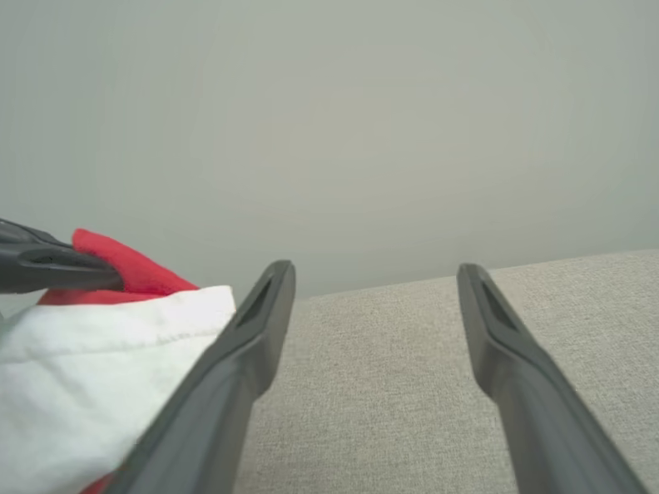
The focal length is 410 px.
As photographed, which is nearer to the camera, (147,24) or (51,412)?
(51,412)

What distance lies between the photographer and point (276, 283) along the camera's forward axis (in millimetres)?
102

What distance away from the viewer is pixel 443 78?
0.520 metres

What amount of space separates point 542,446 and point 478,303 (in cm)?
3.5

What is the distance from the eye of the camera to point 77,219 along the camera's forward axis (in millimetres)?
669

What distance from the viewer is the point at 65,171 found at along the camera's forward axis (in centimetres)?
63.4

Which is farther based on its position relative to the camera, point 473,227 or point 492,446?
point 473,227

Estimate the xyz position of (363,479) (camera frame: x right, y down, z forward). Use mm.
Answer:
(18, 127, 222)

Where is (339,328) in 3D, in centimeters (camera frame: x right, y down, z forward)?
(0.9, 7.2, 36.2)

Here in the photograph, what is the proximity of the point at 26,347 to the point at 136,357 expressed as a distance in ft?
0.113

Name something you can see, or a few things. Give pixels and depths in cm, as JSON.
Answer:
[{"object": "white sleeve", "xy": [47, 388], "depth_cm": 13.2}, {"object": "pale wall", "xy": [330, 89], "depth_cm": 54.0}]

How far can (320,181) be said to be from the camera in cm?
60.1

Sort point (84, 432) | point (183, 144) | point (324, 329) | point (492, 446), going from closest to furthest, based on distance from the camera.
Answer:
point (84, 432)
point (492, 446)
point (324, 329)
point (183, 144)

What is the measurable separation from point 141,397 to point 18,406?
3.6 cm

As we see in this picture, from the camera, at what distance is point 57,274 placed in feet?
0.450

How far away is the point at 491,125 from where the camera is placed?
54.1 centimetres

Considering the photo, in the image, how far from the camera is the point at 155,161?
0.612m

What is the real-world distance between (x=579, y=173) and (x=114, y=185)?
0.691 metres
